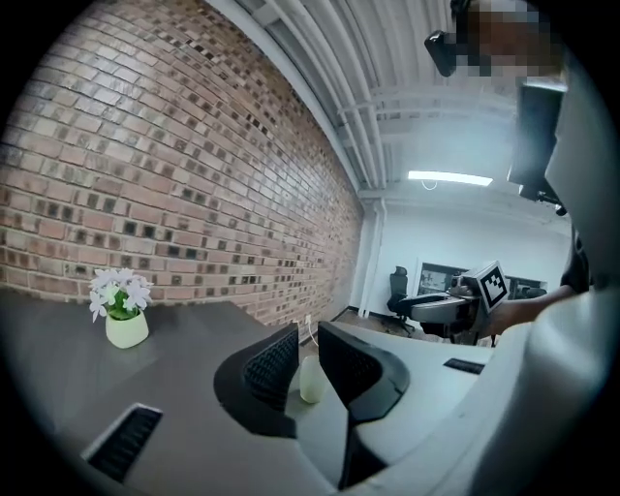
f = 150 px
> depth of the cup seen at (311, 379)
Use m.
0.27
> Could you estimate how far the surface at (341, 234) is from the camera (m)?
2.10
> what depth is the surface at (351, 249) at
Use m.
2.64
> I need the actual distance from the surface at (351, 249) to the surface at (358, 177), not the on-screen one. Use m.
1.38
> I'd like to know which is nearer the camera: the surface at (254, 328) or the surface at (358, 177).
surface at (254, 328)
